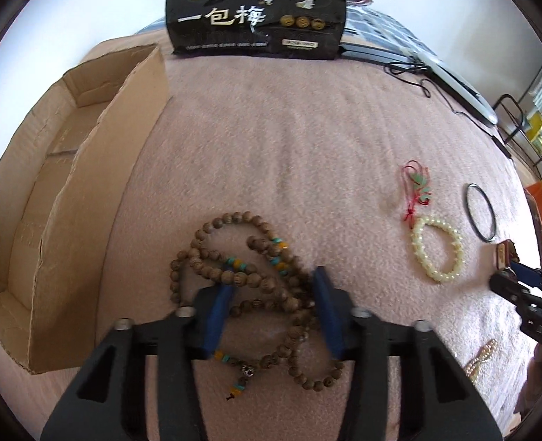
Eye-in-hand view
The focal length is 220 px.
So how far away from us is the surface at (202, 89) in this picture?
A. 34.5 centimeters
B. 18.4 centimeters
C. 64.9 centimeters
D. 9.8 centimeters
B.
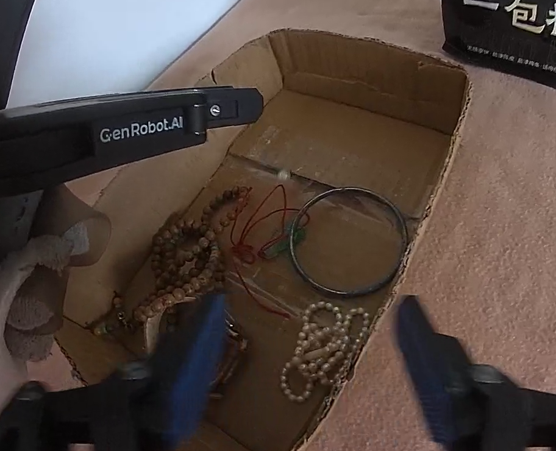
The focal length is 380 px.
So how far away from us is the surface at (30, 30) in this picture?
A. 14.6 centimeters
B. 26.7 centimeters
B.
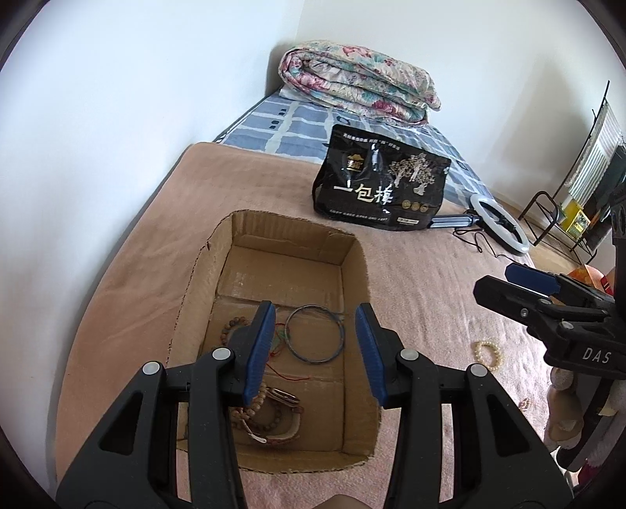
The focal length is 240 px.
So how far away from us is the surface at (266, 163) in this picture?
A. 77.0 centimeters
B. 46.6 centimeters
B.
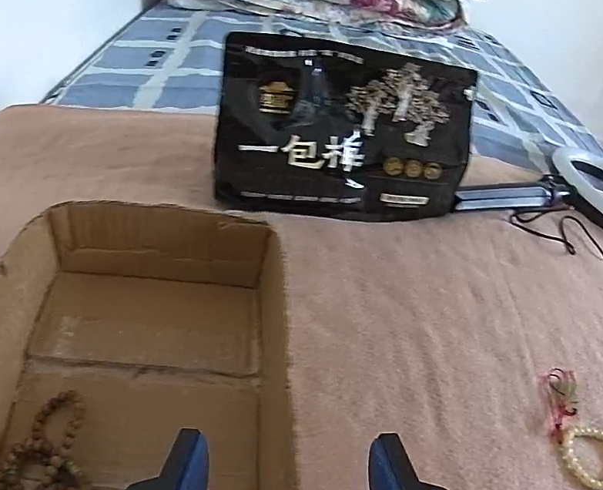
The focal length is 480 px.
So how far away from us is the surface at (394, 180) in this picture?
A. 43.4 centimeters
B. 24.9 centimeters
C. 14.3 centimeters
A.
